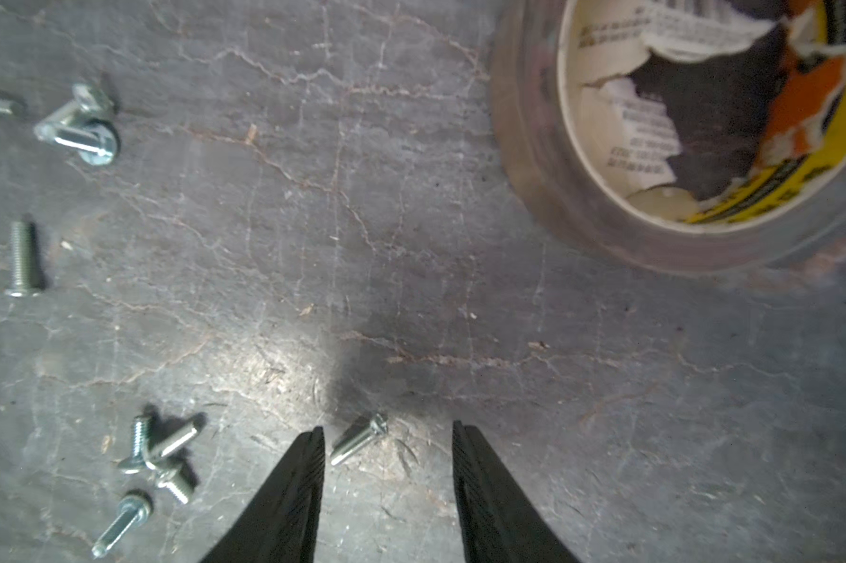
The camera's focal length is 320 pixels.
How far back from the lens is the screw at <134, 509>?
11.3 centimetres

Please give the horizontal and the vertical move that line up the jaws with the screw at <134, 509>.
9.1 centimetres to the left, 3.3 centimetres down

